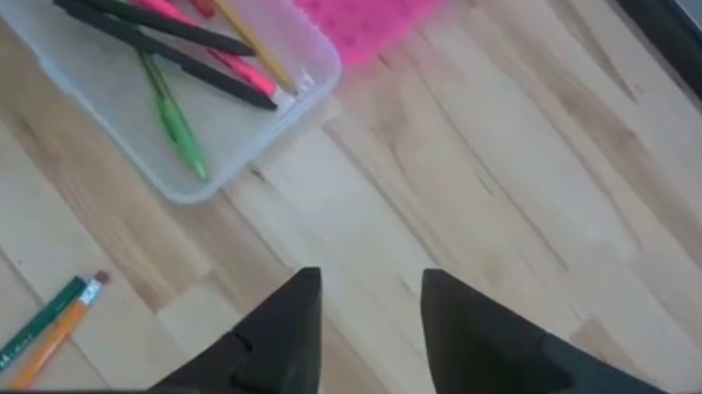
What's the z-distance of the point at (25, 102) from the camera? 30.1 cm
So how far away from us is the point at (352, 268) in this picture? 32.4 cm
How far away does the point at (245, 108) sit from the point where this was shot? 32.3 cm
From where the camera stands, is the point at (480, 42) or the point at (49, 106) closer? The point at (49, 106)
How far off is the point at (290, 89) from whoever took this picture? 32.8 cm
